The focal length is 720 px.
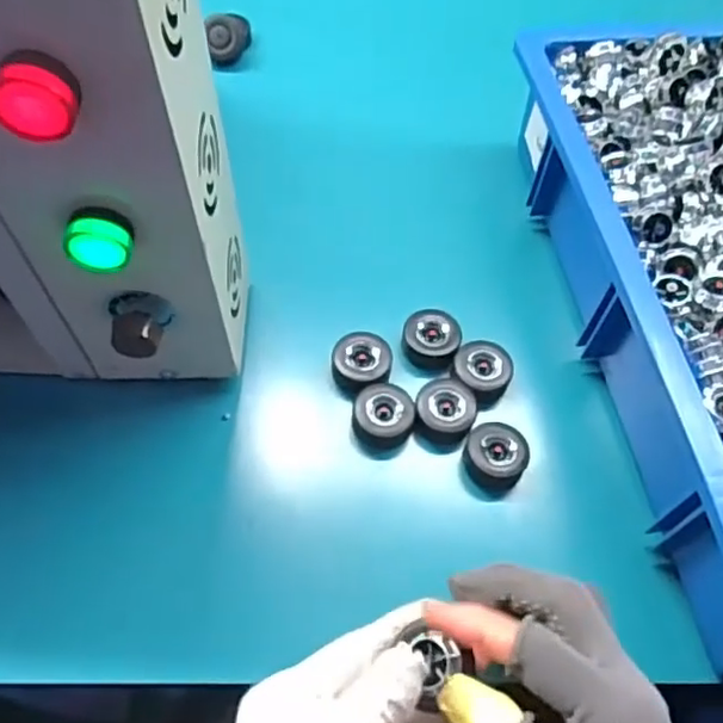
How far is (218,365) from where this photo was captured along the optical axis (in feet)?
1.403

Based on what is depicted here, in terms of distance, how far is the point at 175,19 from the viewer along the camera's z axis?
0.276m

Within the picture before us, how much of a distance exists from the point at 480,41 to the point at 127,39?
624 millimetres

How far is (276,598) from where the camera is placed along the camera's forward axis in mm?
550

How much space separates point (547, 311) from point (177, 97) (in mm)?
348

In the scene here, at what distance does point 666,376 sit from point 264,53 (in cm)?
55.7

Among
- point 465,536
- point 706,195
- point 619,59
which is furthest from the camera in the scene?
point 465,536

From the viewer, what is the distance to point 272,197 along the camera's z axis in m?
0.766

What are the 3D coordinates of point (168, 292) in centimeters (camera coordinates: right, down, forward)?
(-10.0, -3.6, 37.1)

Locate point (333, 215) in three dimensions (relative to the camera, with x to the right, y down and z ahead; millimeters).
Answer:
(-31, -161, 788)

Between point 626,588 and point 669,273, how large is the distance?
0.186 m

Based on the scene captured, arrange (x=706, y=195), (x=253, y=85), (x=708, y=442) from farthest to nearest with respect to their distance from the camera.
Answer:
(x=253, y=85) > (x=706, y=195) > (x=708, y=442)

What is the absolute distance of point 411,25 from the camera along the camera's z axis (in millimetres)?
770

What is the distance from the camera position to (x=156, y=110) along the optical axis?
266 mm

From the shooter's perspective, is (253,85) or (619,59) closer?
(619,59)

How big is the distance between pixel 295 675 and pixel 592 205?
30.7 centimetres

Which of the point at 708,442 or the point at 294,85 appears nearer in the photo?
the point at 708,442

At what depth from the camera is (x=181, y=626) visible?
51.3cm

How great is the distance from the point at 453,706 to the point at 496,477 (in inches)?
5.88

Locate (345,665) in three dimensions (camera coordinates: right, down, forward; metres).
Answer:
(-0.007, 0.138, 0.325)

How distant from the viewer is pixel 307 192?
0.779 meters

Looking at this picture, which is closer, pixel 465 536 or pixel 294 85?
pixel 465 536

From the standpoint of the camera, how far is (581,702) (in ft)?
0.932
